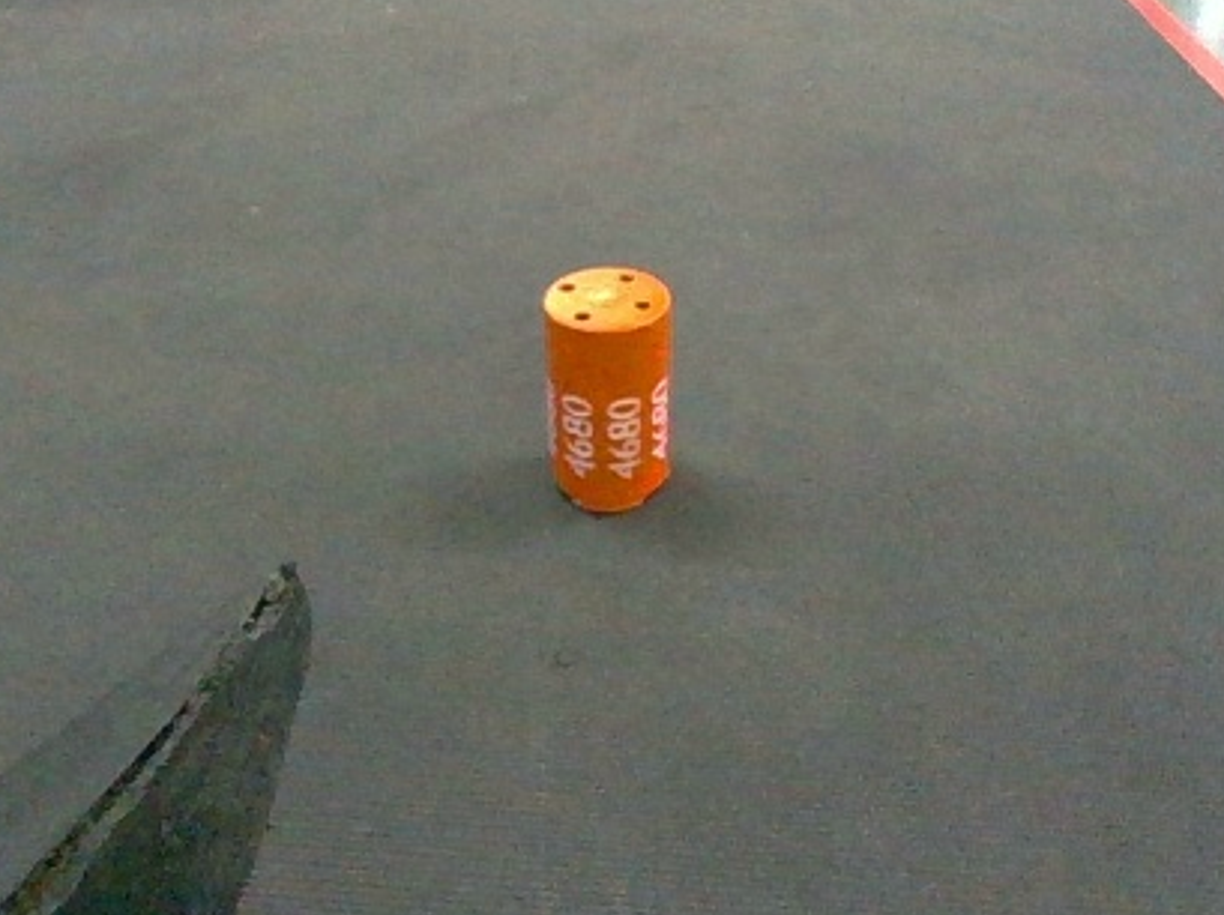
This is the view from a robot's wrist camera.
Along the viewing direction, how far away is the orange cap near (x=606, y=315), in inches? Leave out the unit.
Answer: 16.2
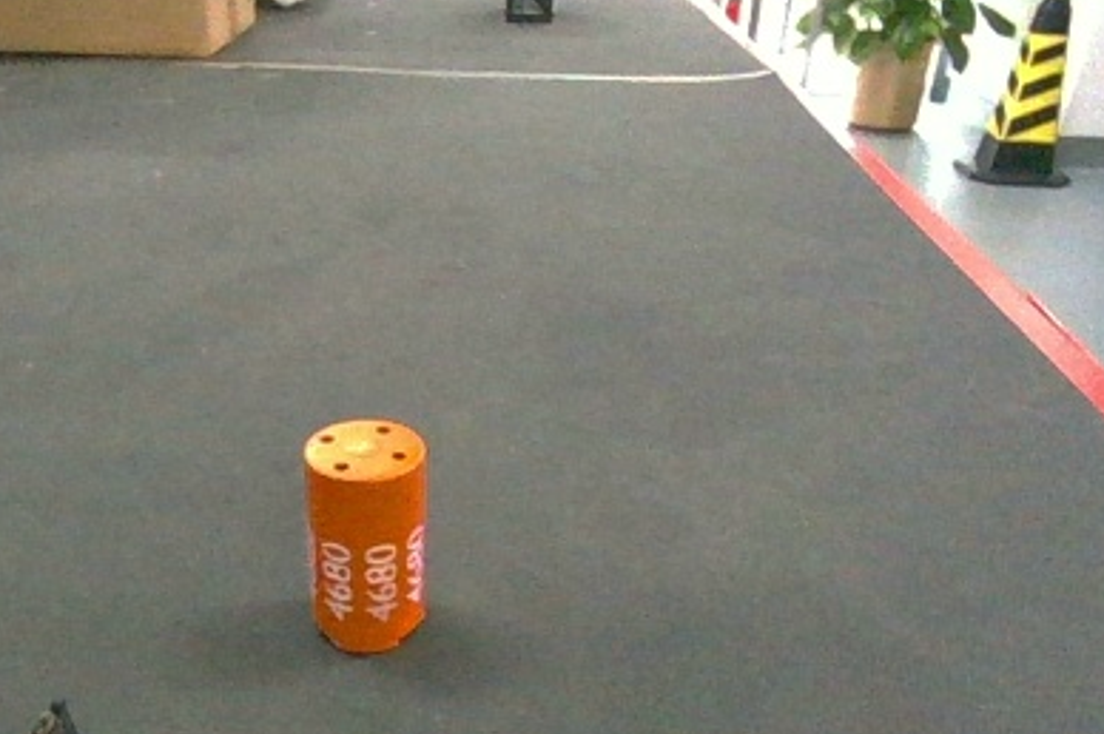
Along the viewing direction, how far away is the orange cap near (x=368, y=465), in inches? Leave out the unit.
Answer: 16.2
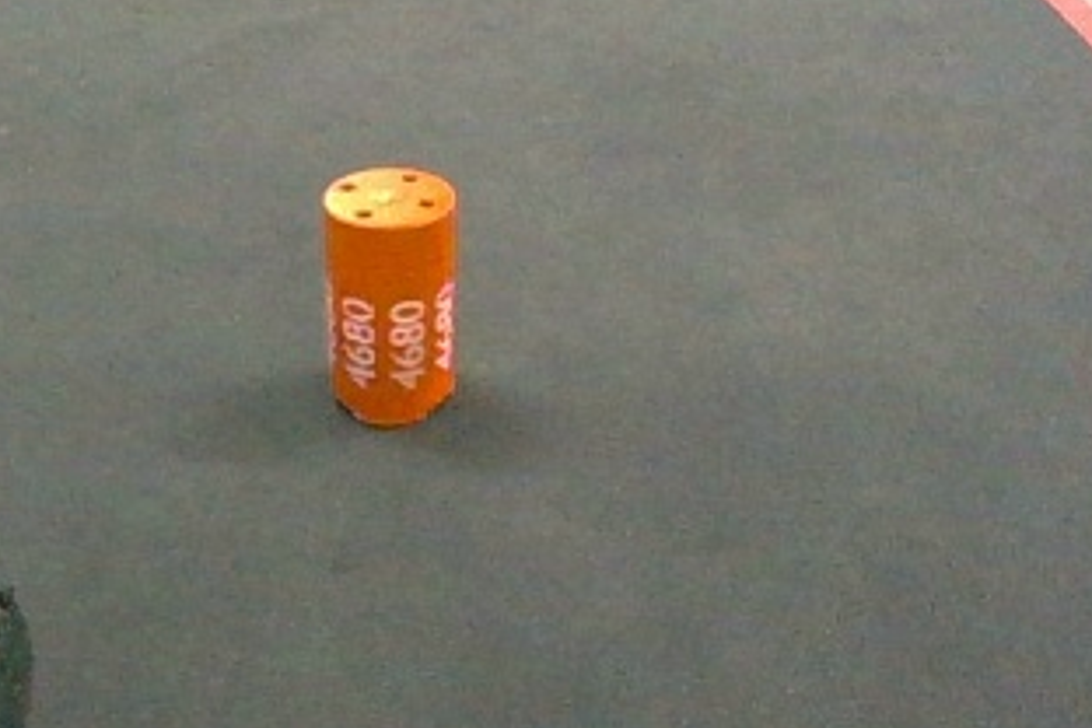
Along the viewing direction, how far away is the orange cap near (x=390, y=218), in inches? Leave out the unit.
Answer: 18.1
